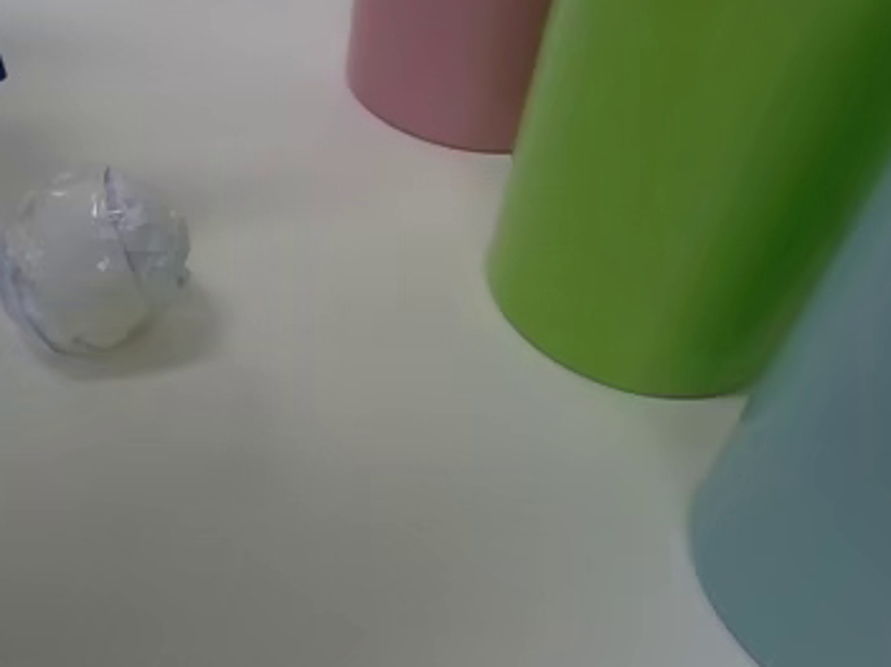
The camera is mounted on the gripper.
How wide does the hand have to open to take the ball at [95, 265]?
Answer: Approximately 7.3 cm.
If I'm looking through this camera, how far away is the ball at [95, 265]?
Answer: Around 37.2 cm.
